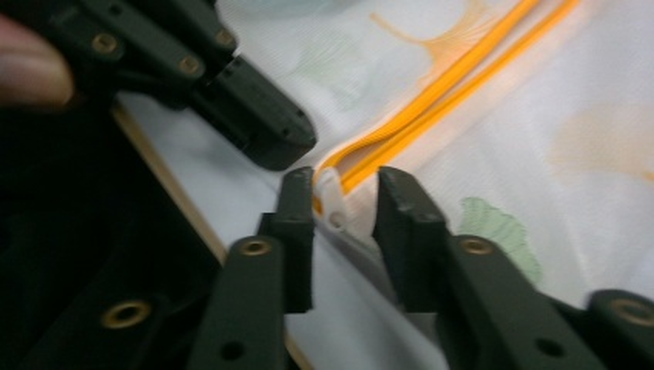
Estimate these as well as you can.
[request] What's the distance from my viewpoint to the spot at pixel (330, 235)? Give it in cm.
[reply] 10.1 cm
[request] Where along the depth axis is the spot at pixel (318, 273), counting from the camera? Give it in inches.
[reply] 4.2 in
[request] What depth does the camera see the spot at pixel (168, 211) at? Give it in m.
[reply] 0.209 m
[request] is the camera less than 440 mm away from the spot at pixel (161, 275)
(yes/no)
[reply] Yes
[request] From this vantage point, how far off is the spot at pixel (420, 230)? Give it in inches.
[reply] 2.8 in
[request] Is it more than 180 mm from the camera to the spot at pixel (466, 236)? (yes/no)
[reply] No
